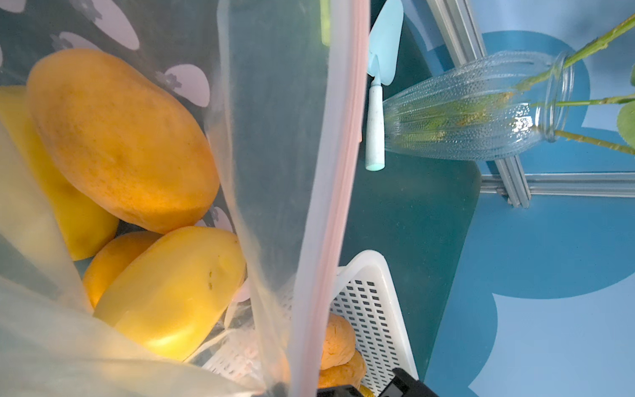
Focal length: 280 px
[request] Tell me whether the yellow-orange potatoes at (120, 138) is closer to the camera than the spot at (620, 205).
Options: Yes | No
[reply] Yes
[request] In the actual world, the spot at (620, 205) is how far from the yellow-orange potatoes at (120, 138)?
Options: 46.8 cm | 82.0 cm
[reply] 82.0 cm
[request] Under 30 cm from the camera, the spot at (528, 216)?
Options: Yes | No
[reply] No
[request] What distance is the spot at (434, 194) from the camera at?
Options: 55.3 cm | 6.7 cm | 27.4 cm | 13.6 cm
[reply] 55.3 cm
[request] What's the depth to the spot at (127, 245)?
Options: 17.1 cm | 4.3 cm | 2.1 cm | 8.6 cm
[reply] 17.1 cm
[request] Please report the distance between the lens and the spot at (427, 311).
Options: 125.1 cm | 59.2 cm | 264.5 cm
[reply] 59.2 cm
